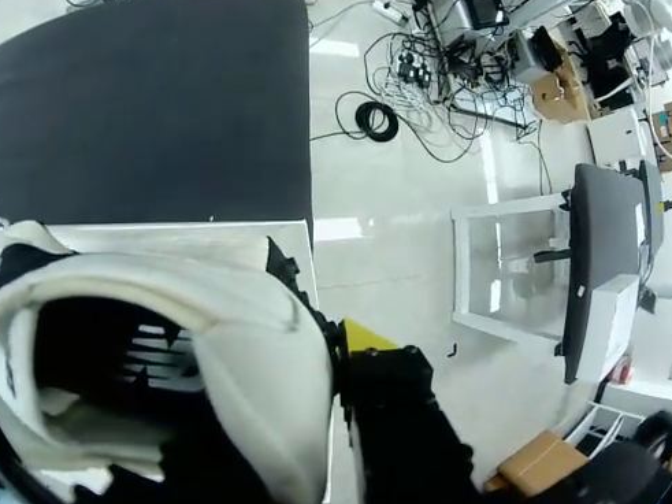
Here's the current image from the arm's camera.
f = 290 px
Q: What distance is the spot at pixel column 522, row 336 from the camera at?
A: roughly 36.7 inches
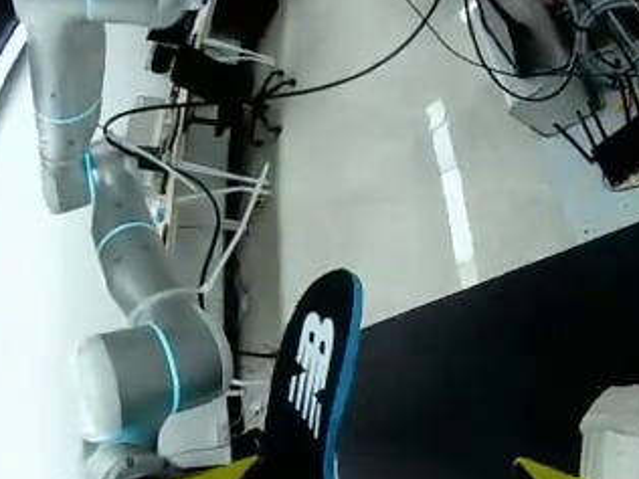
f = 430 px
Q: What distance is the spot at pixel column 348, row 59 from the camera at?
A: roughly 98.2 inches
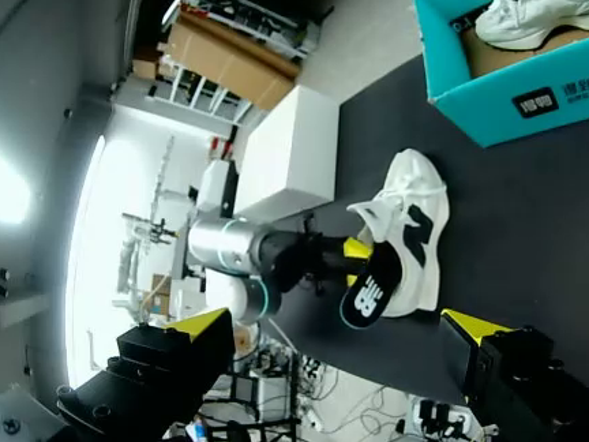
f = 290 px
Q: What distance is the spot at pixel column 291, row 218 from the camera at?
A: roughly 35.8 inches
